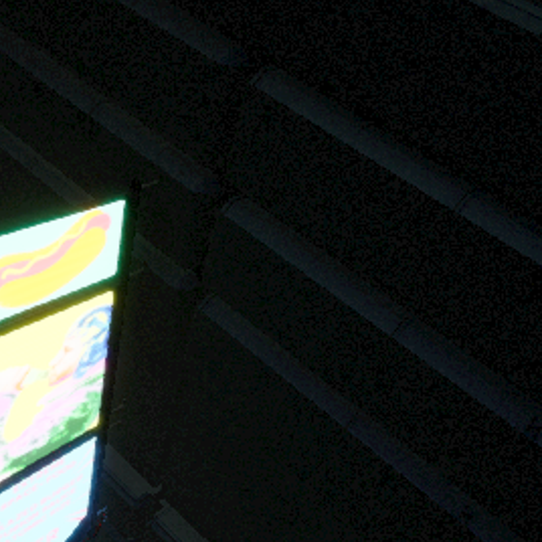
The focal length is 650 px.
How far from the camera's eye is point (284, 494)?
5.64 metres

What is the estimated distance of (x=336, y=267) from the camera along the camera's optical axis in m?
4.33

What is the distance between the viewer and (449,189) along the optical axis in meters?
3.52

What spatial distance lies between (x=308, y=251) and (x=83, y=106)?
7.50ft

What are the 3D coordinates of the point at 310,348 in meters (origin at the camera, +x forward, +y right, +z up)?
(4.53, 0.29, -0.56)

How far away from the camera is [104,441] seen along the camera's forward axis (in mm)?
6537

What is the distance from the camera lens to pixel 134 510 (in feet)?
23.7

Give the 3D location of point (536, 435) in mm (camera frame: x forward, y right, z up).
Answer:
(3585, 1543, -959)

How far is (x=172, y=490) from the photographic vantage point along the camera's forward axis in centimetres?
689

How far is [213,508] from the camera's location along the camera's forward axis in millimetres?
6491

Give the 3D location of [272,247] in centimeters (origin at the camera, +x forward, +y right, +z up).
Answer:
(447, 2, 15)

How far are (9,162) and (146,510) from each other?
401 cm

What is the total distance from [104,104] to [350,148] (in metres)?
2.42

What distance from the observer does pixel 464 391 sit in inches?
149

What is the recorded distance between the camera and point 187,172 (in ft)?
16.0

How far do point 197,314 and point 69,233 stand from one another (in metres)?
1.19
